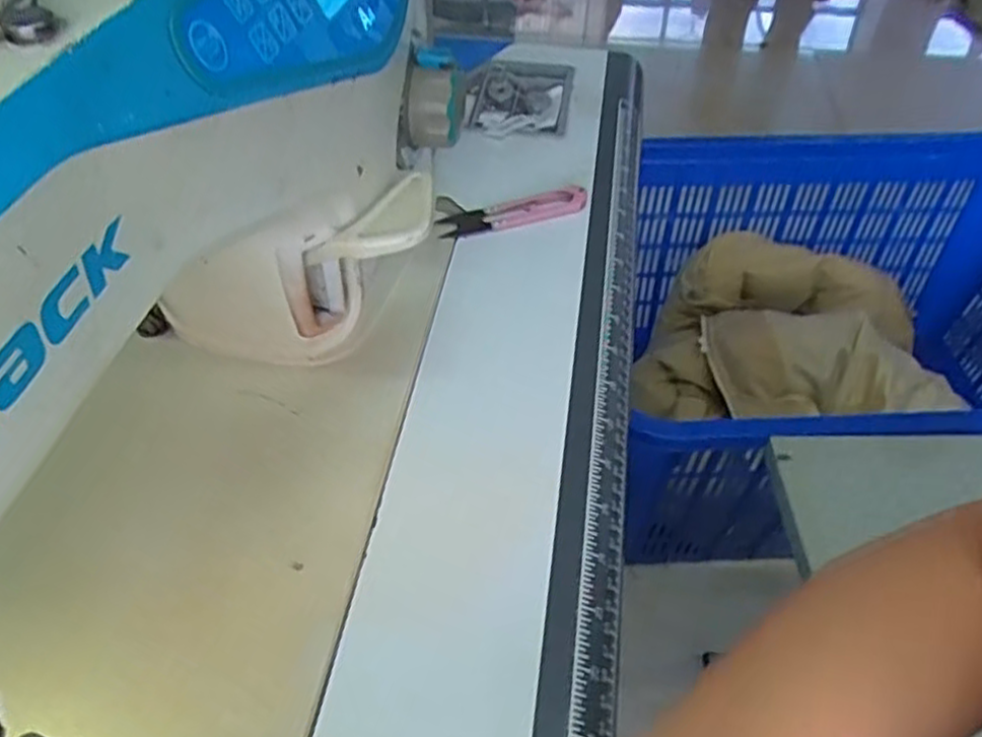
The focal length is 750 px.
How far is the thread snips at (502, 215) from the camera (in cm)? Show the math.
Endpoints: (435, 225), (587, 193)
True span ≈ 10.3 cm
Span in pixels = √((587 - 435)² + (225 - 193)²) = 155 px
Distance = focal length × true span / span in pixels = 750 × 10.3 / 155 = 49.8 cm
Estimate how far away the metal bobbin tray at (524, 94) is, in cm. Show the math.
Endpoints: (465, 99), (569, 99)
True span ≈ 8.7 cm
Span in pixels = 569 - 465 = 104 px
Distance = focal length × true span / span in pixels = 750 × 8.7 / 104 = 62.7 cm
